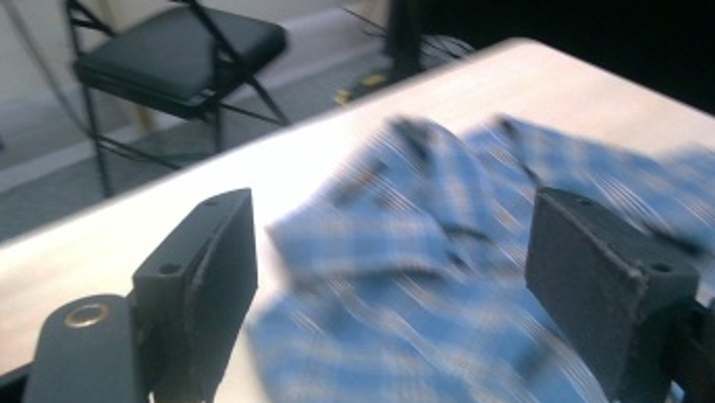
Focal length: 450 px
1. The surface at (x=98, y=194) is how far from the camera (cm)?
127.2
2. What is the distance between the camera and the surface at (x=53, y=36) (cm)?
109.5
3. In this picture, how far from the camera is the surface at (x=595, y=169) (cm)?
36.9
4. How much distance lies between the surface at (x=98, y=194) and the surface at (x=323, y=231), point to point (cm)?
122.5
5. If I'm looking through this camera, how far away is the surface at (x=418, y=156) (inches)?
13.7
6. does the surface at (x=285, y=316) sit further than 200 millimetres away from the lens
yep
